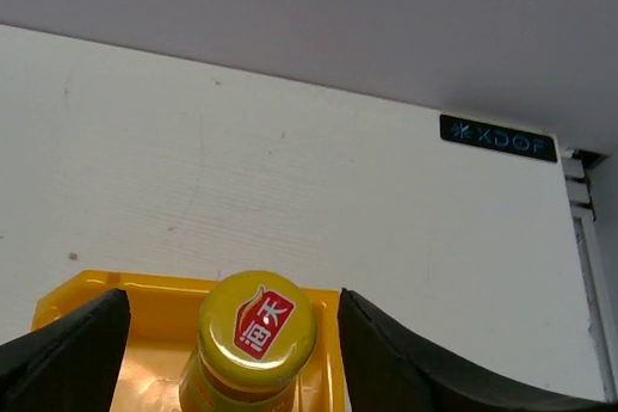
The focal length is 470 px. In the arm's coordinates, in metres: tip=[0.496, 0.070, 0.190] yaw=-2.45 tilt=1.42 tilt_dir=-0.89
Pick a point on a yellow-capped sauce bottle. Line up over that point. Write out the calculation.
Yellow-capped sauce bottle: pixel (255, 317)
Going straight down, the gripper lands at: (232, 301)
Gap right in the picture ~ 0.006 m
Gap up in the picture ~ -0.013 m
Picture right, in the arm's axes = (cos(yaw), sin(yaw)) = (cos(-2.45), sin(-2.45)) = (-0.770, -0.638)
Picture up, in the arm's axes = (-sin(yaw), cos(yaw)) = (0.638, -0.770)
Move = gap right * picture right + gap up * picture up = 0.006 * (-0.770, -0.638) + (-0.013) * (0.638, -0.770) = (-0.013, 0.006) m
New position = tip + move = (0.496, 0.070) + (-0.013, 0.006) = (0.483, 0.076) m
Distance to move = sqrt((-0.013)**2 + 0.006**2) = 0.014 m
Already lined up (within 0.02 m)? 0.014 < 0.02, so yes
